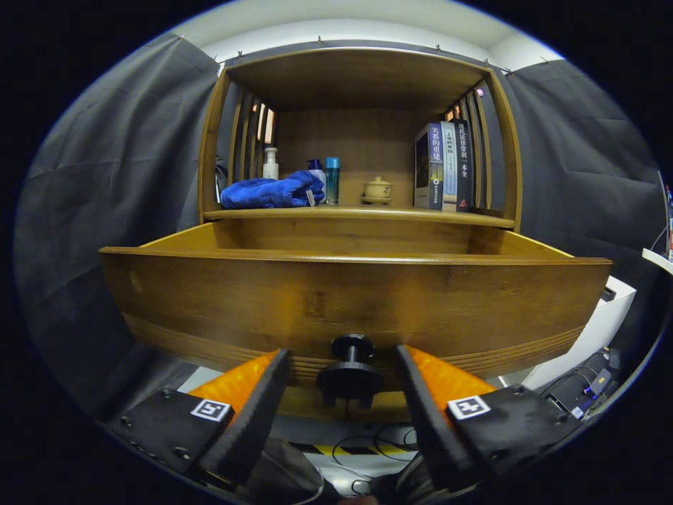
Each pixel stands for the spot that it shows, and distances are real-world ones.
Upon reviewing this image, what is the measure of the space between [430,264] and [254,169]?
1.885 feet

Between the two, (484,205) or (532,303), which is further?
(484,205)

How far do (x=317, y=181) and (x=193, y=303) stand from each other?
16.75 inches

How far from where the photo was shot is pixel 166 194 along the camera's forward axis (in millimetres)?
808

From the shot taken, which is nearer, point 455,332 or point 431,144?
point 455,332

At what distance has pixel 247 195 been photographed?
39.7cm

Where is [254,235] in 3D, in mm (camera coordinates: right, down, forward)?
(-176, -43, 469)

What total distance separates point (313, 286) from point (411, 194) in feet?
2.082

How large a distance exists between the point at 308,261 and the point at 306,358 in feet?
0.287

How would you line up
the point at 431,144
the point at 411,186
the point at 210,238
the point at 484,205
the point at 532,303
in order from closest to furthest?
1. the point at 532,303
2. the point at 210,238
3. the point at 484,205
4. the point at 431,144
5. the point at 411,186

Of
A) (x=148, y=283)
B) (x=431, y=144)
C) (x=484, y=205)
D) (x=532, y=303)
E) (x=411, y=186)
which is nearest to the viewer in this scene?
(x=532, y=303)

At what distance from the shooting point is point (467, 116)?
410 mm

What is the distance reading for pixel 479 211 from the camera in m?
0.435

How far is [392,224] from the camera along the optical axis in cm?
43.0

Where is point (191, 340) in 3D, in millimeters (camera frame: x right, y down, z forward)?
(-135, 91, 165)

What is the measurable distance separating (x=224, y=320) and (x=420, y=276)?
0.142 meters

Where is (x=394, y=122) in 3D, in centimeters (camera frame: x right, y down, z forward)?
(18.0, -48.2, 60.9)

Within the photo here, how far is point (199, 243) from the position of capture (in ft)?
1.076

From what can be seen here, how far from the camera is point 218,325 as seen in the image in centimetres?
15.4

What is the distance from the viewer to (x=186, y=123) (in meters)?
0.822

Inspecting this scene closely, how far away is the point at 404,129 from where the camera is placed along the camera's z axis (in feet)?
2.006

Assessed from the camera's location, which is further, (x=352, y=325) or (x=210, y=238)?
(x=210, y=238)

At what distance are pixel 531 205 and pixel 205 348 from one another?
1624 mm
